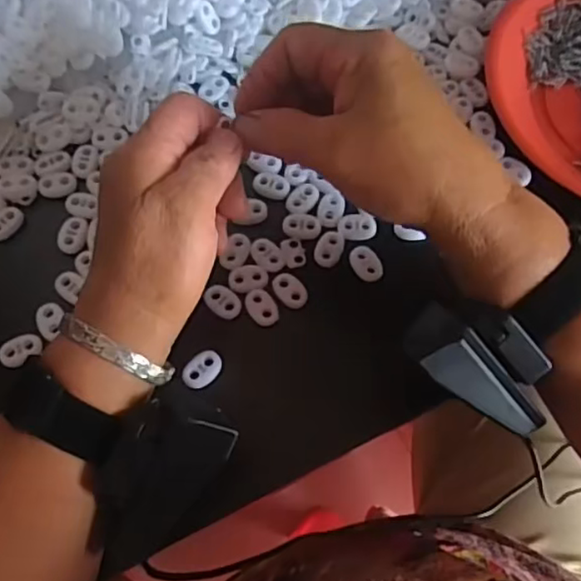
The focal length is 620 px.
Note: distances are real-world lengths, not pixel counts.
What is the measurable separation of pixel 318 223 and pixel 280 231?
0.076 ft

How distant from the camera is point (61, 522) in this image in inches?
9.94

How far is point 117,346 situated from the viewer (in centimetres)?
25.9

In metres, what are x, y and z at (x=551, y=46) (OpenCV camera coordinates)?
(0.173, -0.162, 0.412)

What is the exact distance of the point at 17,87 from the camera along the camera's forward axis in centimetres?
37.5

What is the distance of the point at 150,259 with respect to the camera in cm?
25.5

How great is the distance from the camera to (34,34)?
36.5 centimetres

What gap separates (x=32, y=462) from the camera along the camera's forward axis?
0.822 feet

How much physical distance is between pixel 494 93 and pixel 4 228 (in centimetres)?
30.4

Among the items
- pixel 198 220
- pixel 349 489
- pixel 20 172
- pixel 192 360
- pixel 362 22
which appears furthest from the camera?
pixel 349 489

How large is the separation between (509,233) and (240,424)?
0.551ft

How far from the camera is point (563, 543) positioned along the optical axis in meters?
0.460

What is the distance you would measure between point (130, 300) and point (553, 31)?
337 millimetres

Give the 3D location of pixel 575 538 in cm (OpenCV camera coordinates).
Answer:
(21.2, 18.5, 46.1)

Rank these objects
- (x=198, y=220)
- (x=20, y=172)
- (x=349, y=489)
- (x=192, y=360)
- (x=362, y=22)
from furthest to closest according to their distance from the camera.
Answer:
(x=349, y=489), (x=362, y=22), (x=20, y=172), (x=192, y=360), (x=198, y=220)

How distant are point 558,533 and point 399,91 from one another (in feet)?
1.198

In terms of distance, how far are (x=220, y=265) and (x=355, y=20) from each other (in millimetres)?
194

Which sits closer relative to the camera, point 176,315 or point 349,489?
point 176,315

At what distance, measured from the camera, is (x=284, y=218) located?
14.49 inches

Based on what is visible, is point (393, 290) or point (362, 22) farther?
point (362, 22)

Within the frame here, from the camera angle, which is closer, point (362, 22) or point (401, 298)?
point (401, 298)

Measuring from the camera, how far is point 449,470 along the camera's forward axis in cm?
53.3

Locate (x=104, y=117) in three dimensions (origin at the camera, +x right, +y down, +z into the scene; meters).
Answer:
(-0.116, -0.107, 0.386)
